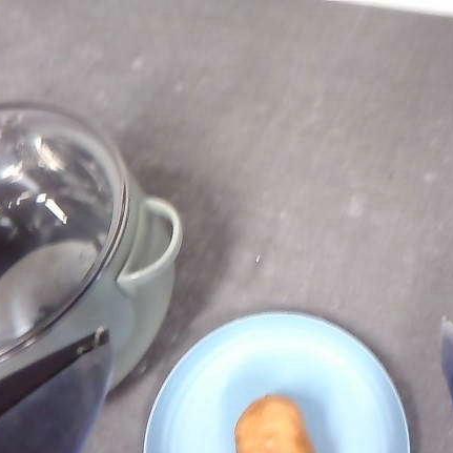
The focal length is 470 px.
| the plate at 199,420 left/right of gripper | left |
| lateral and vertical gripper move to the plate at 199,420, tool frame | left 66 mm, then down 197 mm |
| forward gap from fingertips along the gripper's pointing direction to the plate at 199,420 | 196 mm |
